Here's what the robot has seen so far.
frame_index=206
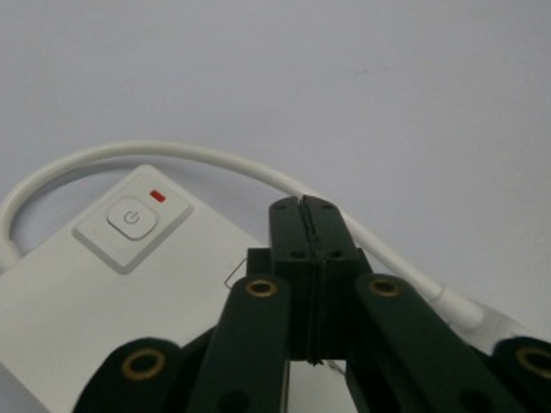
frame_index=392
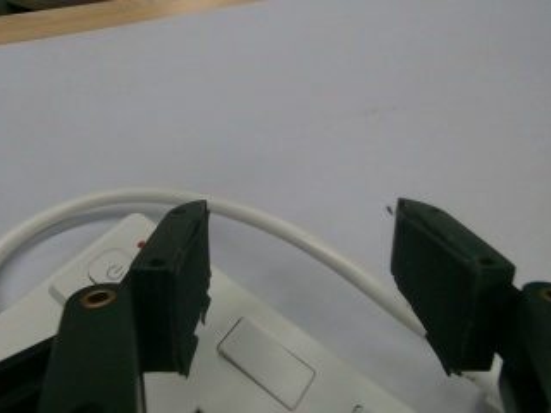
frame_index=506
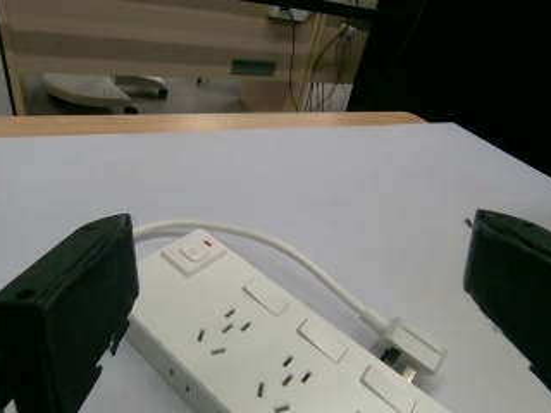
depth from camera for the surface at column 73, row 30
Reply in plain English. Along the camera's viewing axis, the surface at column 73, row 30 is 1202mm out.
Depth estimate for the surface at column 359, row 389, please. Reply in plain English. Measured from the camera, the surface at column 359, row 389 is 202mm away.
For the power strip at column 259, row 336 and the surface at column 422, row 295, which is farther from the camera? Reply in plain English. Between the power strip at column 259, row 336 and the surface at column 422, row 295, the one lying at greater depth is the surface at column 422, row 295.
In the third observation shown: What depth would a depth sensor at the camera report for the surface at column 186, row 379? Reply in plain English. The z-distance from the camera to the surface at column 186, row 379 is 191mm.
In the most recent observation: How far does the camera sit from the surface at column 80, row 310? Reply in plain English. The picture puts the surface at column 80, row 310 at a depth of 66mm.
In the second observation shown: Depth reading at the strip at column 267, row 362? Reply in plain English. From where the picture was taken, the strip at column 267, row 362 is about 116mm away.
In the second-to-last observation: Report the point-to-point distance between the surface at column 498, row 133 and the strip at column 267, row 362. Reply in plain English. Straight-line distance, the surface at column 498, row 133 to the strip at column 267, row 362: 223mm.
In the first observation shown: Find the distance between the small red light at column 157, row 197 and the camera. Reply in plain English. The camera sees the small red light at column 157, row 197 at a depth of 149mm.
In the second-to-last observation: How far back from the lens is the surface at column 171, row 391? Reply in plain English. The camera is separated from the surface at column 171, row 391 by 108mm.
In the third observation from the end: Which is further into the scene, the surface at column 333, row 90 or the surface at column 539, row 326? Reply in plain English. Comparing how far the surface at column 333, row 90 and the surface at column 539, row 326 are from the camera, the farther is the surface at column 333, row 90.
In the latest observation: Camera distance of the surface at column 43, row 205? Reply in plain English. Measured from the camera, the surface at column 43, row 205 is 298mm away.
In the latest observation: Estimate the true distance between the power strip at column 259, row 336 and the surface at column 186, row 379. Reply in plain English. The power strip at column 259, row 336 and the surface at column 186, row 379 are 46mm apart.
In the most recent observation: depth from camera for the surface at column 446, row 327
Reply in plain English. The estimated depth of the surface at column 446, row 327 from the camera is 289mm.
